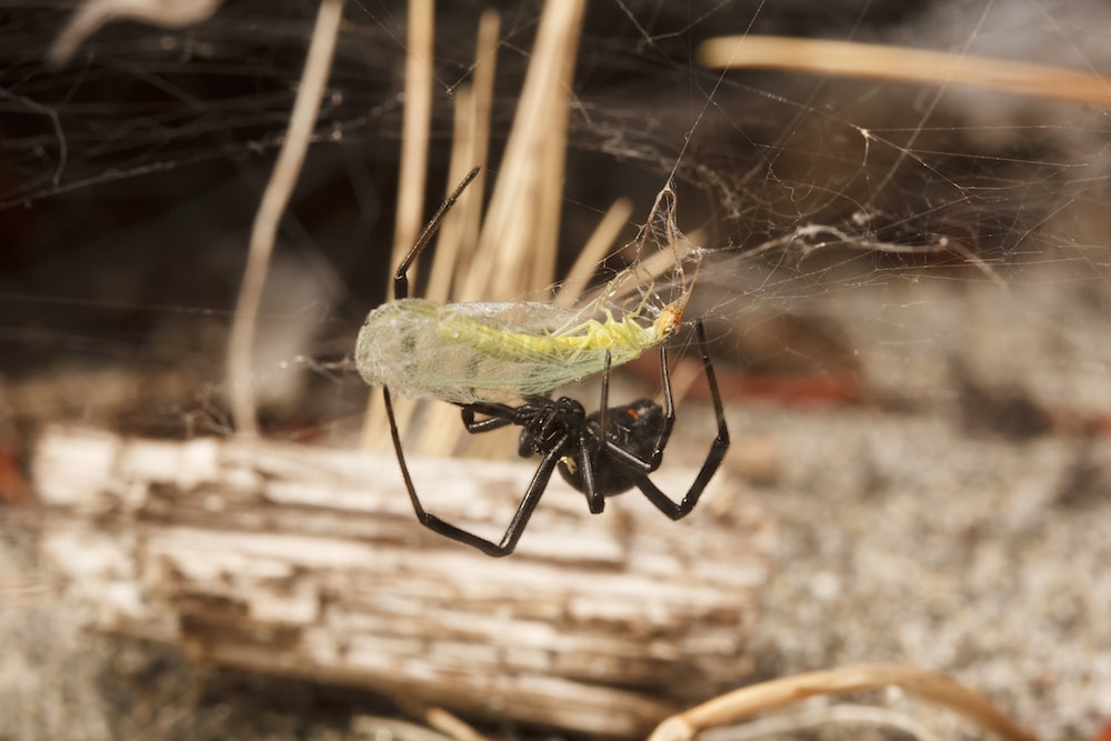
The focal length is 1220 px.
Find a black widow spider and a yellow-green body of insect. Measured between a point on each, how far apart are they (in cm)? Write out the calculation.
Black widow spider: at (572, 438), depth: about 7.2 cm
Yellow-green body of insect: at (498, 346), depth: about 6.2 cm
Difference across the image: about 0.7 cm
Depth difference = 7.2 - 6.2 = 1.0 cm
Distance = sqrt(difference across the image^2 + depth difference^2) = sqrt(0.7^2 + 1.0^2) = 1.2 cm
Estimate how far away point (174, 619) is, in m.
0.08
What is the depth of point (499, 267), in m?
0.09
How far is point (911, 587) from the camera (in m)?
0.10
